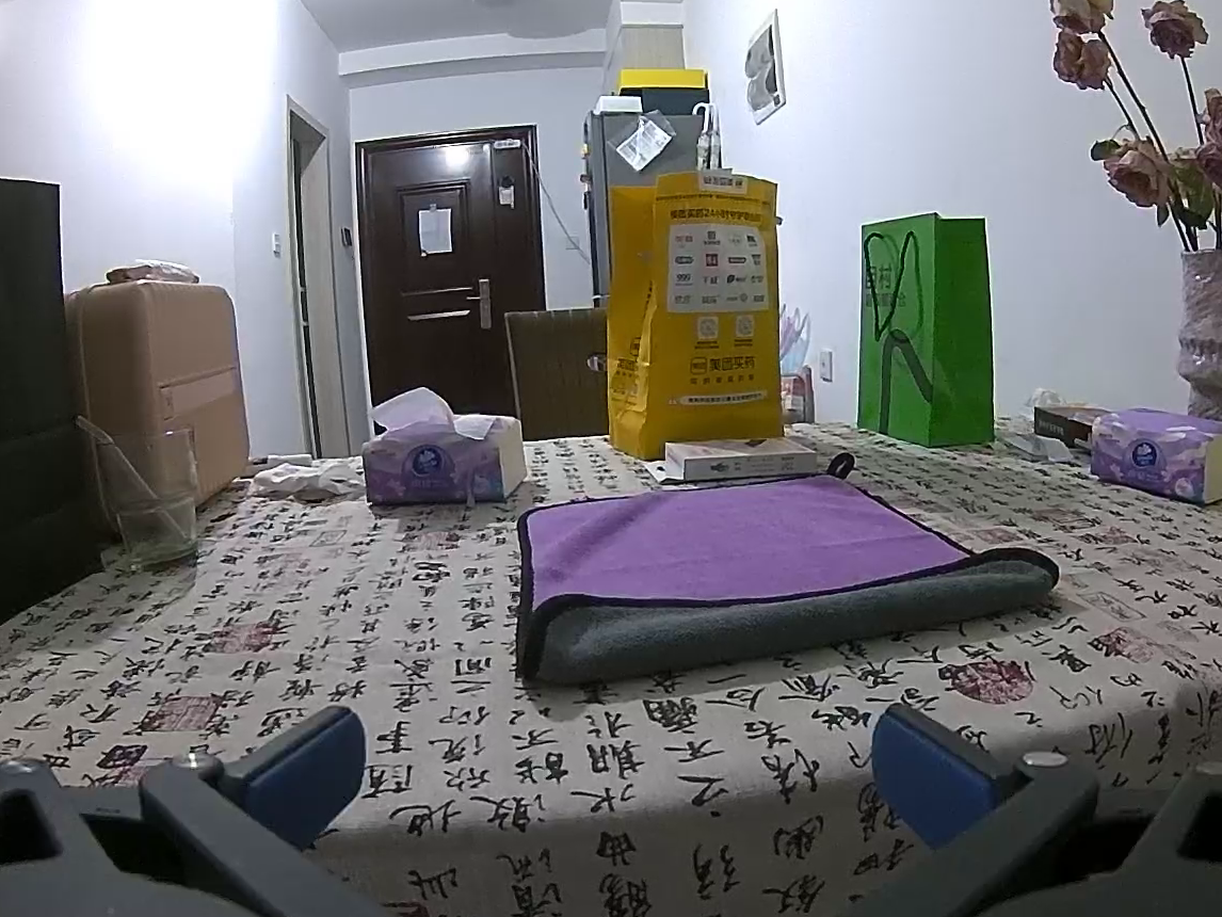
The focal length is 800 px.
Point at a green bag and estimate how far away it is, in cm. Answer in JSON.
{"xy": [923, 386], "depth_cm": 85.5}
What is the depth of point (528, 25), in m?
4.029
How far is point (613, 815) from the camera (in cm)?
25.9
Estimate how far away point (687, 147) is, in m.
3.170
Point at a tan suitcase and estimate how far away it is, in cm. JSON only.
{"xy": [154, 353], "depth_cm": 59.3}
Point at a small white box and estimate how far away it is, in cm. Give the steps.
Position in the image: (728, 459)
Opposite edges: (665, 462), (816, 456)
Size in the image = sqrt((816 - 665)^2 + (462 - 456)^2) = 151 px
Actual size ≈ 14.4 cm
Depth = focal length * actual size / size in the image = 800 * 14.4 / 151 = 76.3 cm
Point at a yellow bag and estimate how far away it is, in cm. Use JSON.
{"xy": [692, 295], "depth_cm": 79.4}
